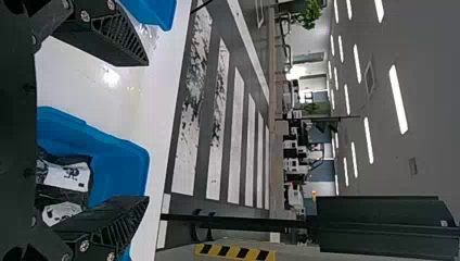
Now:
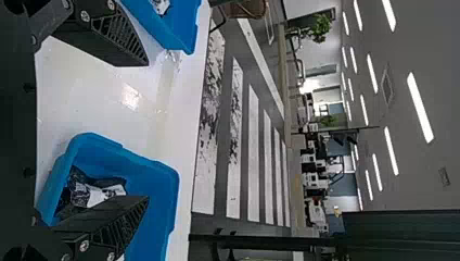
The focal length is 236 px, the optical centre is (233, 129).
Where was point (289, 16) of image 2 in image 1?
[280, 0]
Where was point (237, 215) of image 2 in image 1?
[216, 197]
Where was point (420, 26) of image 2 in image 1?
[406, 19]
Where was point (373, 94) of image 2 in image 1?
[357, 84]
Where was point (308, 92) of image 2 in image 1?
[294, 79]
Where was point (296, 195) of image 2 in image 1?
[277, 179]
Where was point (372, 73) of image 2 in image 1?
[357, 63]
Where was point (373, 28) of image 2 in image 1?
[362, 19]
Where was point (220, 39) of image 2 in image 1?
[207, 18]
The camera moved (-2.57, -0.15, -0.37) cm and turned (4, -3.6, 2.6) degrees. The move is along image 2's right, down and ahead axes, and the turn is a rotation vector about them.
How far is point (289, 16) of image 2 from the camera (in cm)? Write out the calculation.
Match in image 1: (280, 0)
Lens distortion: small
With the camera's turn undone = (280, 0) rotated by (-4, 3.6, -2.6) degrees = (288, 17)
Parallax in x = 288 - 289 = -1 px, too small to triangulate
Depth ~ 928.7 cm
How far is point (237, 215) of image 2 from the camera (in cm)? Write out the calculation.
Match in image 1: (216, 197)
Lens distortion: small
With the camera's turn undone = (216, 197) rotated by (-4, 3.6, -2.6) degrees = (234, 215)
Parallax in x = 234 - 237 = -3 px, too small to triangulate
Depth ~ 294.0 cm
